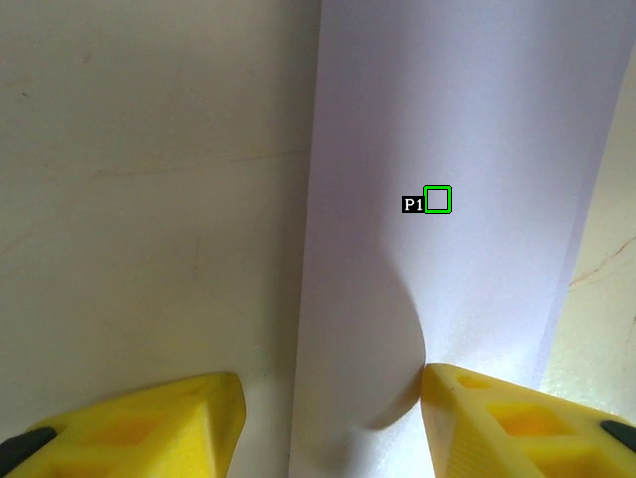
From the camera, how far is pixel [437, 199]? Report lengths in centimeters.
9.5cm.
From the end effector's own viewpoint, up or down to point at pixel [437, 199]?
Up.
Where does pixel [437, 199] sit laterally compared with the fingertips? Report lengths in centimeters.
Right: 2.7cm.
